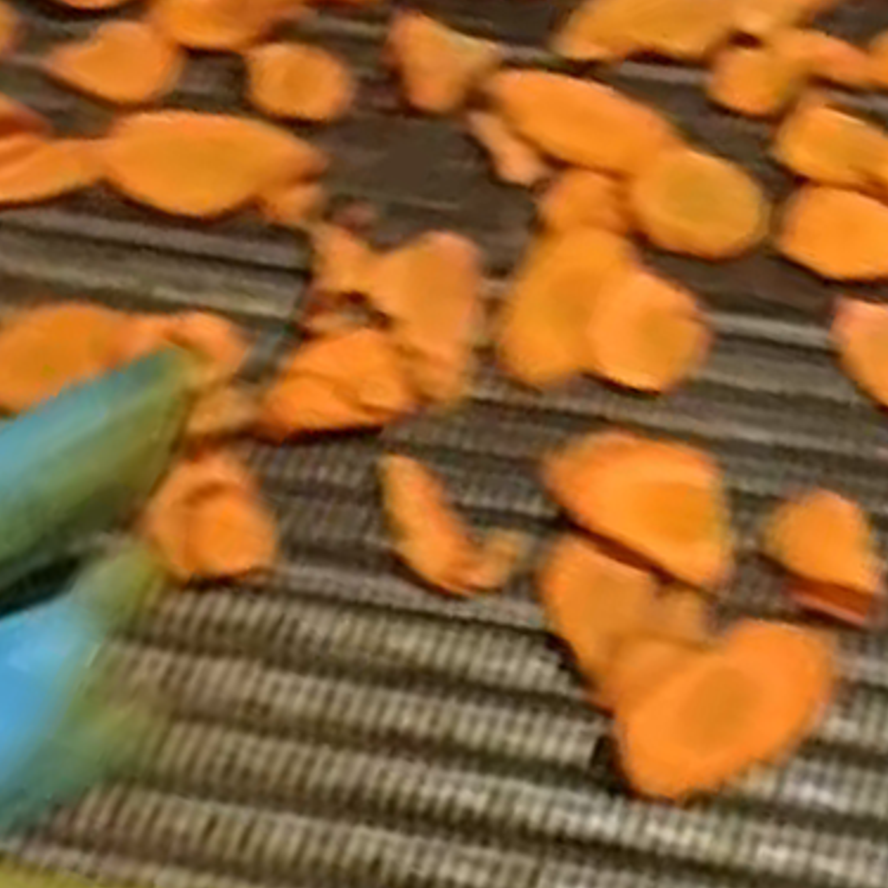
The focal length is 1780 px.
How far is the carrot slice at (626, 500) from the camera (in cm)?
53.3
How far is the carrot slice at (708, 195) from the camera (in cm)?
61.6
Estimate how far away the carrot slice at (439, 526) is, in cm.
52.2
